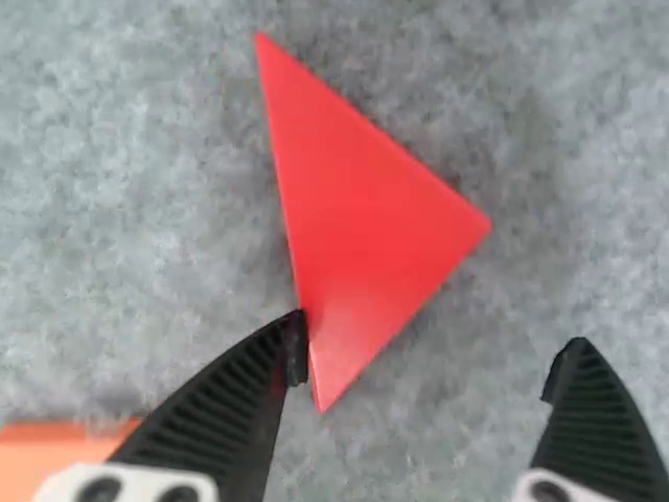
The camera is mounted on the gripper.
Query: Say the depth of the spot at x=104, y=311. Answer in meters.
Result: 0.132 m
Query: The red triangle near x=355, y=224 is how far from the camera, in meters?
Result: 0.110 m
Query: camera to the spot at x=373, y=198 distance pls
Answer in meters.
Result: 0.108 m
